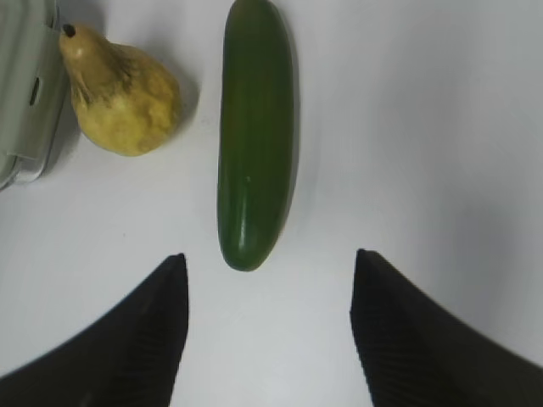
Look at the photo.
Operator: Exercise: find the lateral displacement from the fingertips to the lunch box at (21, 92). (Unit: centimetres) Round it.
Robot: left: 15
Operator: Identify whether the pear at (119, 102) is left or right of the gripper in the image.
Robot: left
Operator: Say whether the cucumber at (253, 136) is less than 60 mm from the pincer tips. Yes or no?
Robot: No
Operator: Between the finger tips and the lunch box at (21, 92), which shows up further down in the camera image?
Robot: The finger tips
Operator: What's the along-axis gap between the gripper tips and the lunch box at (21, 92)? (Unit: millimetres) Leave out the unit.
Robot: 164
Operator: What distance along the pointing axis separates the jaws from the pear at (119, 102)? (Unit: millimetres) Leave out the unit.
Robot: 145
